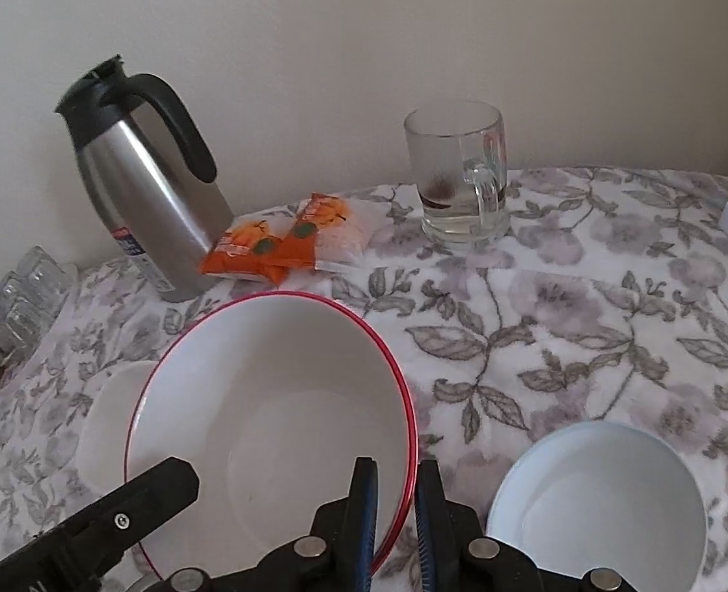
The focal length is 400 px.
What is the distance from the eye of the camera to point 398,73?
38.9cm

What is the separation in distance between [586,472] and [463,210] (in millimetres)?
233

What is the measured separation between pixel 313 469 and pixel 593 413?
0.590ft

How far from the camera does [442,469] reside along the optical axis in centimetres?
22.5

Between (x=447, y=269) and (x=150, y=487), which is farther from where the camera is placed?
(x=447, y=269)

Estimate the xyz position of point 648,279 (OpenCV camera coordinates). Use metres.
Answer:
(0.236, -0.024, 0.273)

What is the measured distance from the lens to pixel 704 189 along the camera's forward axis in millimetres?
330

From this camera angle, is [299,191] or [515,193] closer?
[515,193]

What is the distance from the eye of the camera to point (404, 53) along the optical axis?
372mm

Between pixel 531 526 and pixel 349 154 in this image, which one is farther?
pixel 349 154

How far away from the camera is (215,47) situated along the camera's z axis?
14.61 inches

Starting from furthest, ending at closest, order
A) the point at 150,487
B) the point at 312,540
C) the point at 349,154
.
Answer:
the point at 349,154
the point at 150,487
the point at 312,540

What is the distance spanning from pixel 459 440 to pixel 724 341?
0.751ft

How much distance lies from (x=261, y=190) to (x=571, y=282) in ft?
1.28

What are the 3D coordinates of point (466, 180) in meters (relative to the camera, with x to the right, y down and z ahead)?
(0.078, -0.093, 0.300)

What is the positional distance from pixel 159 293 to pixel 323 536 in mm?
424

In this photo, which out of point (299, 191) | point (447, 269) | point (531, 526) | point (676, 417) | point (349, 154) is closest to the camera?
point (531, 526)

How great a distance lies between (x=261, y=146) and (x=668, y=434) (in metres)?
0.50

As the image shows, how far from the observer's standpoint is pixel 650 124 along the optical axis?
0.36 m

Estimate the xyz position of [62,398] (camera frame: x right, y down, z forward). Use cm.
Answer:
(-38.4, 10.8, 38.8)

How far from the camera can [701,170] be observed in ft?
1.24

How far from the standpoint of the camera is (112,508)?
92mm

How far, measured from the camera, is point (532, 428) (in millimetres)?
225
